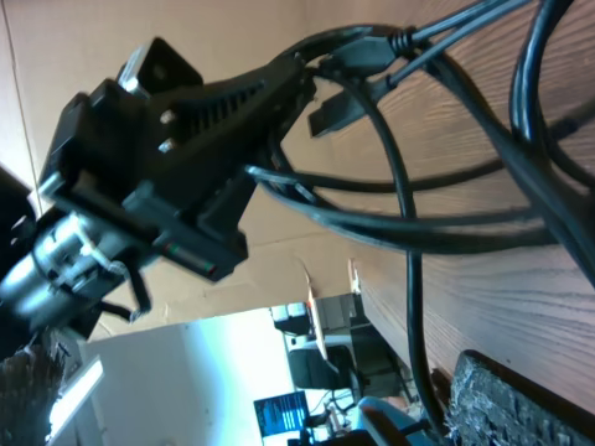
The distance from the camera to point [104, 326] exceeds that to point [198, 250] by 71.0 centimeters.
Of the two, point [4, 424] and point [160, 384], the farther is point [160, 384].
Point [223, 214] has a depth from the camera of 18.1 centimeters.
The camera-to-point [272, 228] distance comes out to 93.1 centimeters.
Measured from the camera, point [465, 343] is 43.7 centimeters away.
